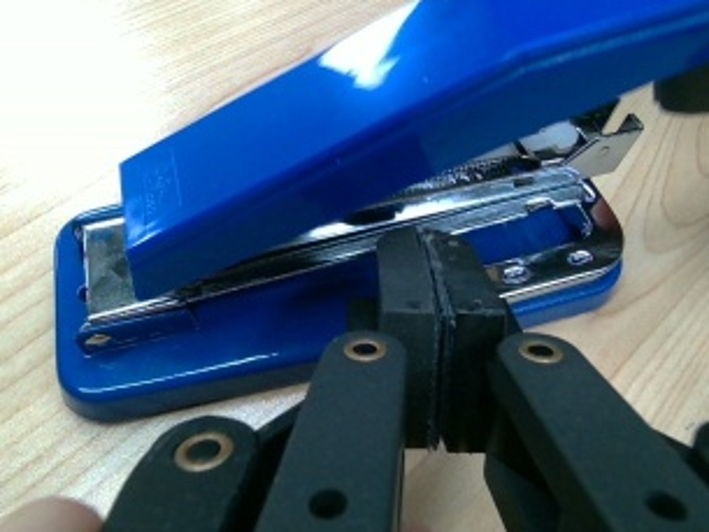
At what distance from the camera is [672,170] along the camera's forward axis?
0.530 ft

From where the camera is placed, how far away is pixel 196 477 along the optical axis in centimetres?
5.3

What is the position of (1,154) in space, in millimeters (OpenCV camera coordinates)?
(-97, -31, 141)

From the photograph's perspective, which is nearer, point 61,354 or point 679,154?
point 61,354

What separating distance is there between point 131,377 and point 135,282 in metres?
0.022

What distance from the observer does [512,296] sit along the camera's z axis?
4.47 inches

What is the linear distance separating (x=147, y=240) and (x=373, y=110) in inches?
1.70

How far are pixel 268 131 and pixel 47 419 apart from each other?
0.243ft

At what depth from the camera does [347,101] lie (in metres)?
0.084

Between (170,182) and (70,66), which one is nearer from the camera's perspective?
(170,182)

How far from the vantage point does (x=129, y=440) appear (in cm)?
10.3

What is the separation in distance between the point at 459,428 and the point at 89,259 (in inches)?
3.19

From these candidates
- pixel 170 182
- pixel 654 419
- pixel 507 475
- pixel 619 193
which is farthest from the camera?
pixel 619 193

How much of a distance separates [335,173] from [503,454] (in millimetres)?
49

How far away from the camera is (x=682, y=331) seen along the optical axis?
0.128 m

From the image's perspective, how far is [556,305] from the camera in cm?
12.0

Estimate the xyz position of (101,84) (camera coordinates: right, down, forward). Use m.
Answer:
(-0.080, -0.057, 0.160)

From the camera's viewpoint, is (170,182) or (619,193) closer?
(170,182)

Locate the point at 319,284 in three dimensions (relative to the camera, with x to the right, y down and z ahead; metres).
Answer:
(-0.007, 0.004, 0.105)

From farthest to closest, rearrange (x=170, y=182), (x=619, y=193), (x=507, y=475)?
1. (x=619, y=193)
2. (x=170, y=182)
3. (x=507, y=475)

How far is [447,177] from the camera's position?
0.112m

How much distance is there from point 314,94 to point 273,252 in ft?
0.108

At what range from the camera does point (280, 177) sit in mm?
82
